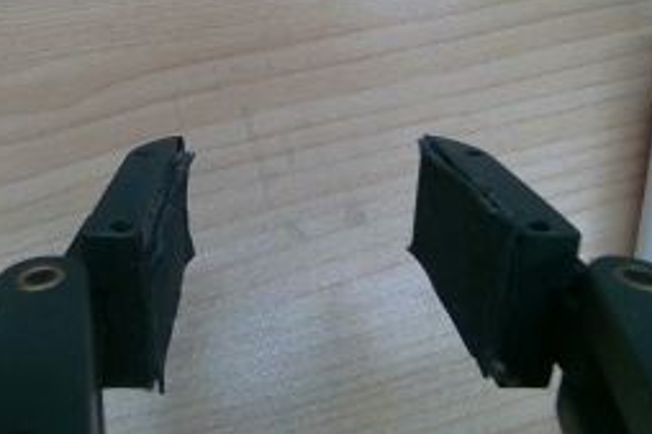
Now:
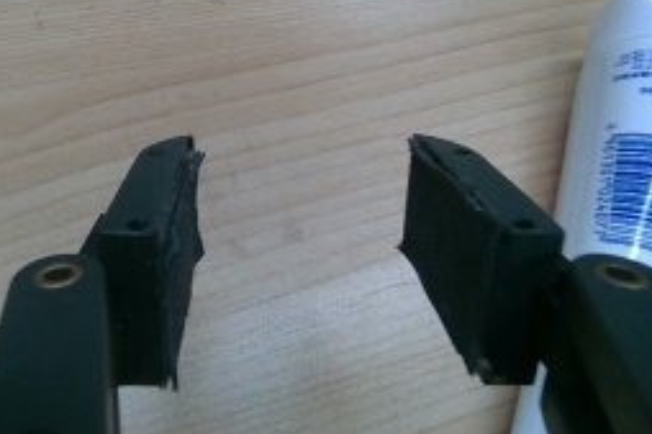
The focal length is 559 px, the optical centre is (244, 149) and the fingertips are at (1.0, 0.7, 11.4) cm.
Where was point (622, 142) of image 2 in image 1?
out of view
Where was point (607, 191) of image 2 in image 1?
out of view
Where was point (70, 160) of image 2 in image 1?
[117, 134]
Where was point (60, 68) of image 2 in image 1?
[105, 37]
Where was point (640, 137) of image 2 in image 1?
out of view
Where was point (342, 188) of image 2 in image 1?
[406, 169]
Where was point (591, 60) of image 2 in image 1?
out of view
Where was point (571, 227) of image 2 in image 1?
out of view
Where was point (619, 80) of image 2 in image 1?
out of view
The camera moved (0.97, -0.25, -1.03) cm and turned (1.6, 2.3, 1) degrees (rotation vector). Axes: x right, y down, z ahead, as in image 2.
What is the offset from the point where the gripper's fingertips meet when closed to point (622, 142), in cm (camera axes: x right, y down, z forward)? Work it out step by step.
In image 1: out of view, so can't triangulate
Depth ≈ 14.6 cm
Right of the camera = (x - centre x) * depth / focal length = (622 - 244) * 14.6 / 559 = 9.9 cm
Down from the camera = (y - centre y) * depth / focal length = (142 - 149) * 14.6 / 559 = -0.2 cm
Offset = (right, down, depth) - fingertips = (9.9, -0.2, 14.6) - (1.0, 0.7, 11.4) = (8.9, -0.9, 3.2) cm
Between the fingers? no
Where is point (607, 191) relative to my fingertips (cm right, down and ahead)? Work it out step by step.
In image 1: out of view, so can't triangulate
Depth ≈ 14.2 cm
Right of the camera = (x - centre x) * depth / focal length = (607 - 244) * 14.2 / 559 = 9.2 cm
Down from the camera = (y - centre y) * depth / focal length = (191 - 149) * 14.2 / 559 = 1.1 cm
Offset = (right, down, depth) - fingertips = (9.2, 1.1, 14.2) - (1.0, 0.7, 11.4) = (8.2, 0.4, 2.8) cm
Between the fingers? no
